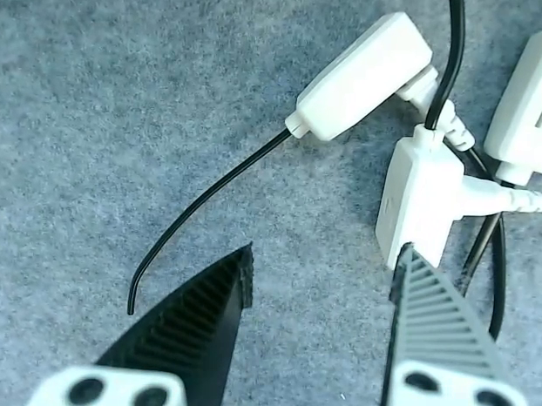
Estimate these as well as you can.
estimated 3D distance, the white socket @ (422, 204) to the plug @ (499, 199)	3 centimetres
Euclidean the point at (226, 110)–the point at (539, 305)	18 centimetres
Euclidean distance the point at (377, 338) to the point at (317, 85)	13 centimetres
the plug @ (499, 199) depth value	16 centimetres
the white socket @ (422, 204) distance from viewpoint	15 centimetres
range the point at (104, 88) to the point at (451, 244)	18 centimetres
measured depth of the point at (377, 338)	21 centimetres
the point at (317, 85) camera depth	15 centimetres
